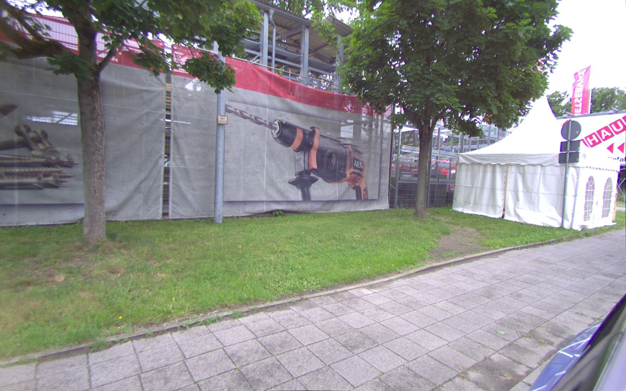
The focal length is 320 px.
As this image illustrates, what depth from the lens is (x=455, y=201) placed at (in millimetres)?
13245

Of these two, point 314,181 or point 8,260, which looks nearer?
point 8,260

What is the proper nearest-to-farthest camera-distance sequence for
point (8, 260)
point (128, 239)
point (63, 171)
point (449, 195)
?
point (8, 260), point (128, 239), point (63, 171), point (449, 195)

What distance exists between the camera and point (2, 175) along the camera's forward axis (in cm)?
602

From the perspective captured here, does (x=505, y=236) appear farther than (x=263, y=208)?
No

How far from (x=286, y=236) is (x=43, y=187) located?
4.86 m

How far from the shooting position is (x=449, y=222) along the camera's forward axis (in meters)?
10.0

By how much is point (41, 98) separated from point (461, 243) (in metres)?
9.01

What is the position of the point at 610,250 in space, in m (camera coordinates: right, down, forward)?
(6.80, 1.28, 7.30)

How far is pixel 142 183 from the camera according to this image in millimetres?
7375

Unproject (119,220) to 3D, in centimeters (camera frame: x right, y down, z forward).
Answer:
(-415, 61, 709)

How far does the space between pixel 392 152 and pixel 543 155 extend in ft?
16.0

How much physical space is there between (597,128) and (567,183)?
41.4ft

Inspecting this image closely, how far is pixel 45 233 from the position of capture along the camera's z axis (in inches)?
227

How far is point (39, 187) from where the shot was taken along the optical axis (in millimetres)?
6345

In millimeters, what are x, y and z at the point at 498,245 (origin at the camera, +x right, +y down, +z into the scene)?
(3978, 1090, 6792)

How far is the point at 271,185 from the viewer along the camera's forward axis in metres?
9.33

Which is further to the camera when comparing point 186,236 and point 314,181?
point 314,181

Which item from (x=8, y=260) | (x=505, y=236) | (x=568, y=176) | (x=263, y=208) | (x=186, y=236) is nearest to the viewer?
(x=8, y=260)

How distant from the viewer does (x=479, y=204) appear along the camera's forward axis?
1243cm

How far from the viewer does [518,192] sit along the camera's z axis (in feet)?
37.1

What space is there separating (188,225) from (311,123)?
480cm

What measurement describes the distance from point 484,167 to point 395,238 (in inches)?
300
